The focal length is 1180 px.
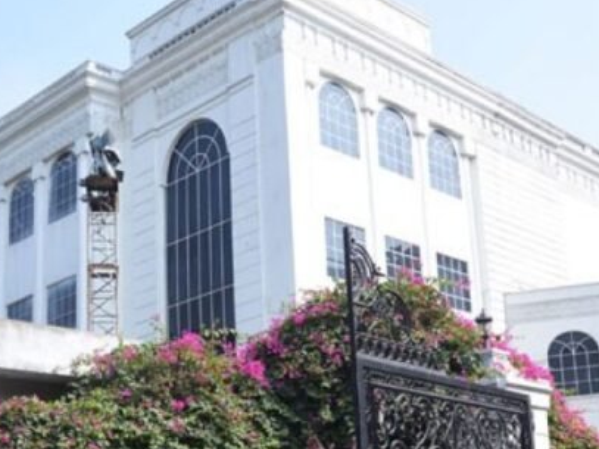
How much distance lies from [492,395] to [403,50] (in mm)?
19426

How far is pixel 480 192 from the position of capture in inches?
1151

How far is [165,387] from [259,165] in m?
13.4

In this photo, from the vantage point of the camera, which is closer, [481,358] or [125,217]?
[481,358]

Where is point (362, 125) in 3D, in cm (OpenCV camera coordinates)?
(141, -219, 2658)

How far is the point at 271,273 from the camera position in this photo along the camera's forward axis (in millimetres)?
24067

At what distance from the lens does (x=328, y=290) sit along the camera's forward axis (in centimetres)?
1380

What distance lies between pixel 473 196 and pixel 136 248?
27.3ft

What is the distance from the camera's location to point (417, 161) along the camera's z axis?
27.8 m

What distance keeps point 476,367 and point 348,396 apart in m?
1.46

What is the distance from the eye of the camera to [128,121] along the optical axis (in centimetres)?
2873

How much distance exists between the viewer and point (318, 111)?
83.9ft

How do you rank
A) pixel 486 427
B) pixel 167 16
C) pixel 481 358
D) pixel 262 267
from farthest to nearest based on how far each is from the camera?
1. pixel 167 16
2. pixel 262 267
3. pixel 481 358
4. pixel 486 427

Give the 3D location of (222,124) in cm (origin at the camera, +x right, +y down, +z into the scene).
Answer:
(-167, -218, 2607)

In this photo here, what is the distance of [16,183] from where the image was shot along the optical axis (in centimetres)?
3194

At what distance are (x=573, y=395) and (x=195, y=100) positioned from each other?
10.9 metres

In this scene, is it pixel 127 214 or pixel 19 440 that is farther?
pixel 127 214

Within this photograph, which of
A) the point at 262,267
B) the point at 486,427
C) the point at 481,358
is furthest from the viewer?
the point at 262,267

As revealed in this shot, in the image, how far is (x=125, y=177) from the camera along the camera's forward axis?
28.2 m

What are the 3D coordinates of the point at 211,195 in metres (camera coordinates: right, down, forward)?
(-1.94, -0.64, 26.13)

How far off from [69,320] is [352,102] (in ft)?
28.5

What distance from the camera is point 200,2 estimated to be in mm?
28067

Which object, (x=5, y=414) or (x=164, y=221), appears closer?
(x=5, y=414)
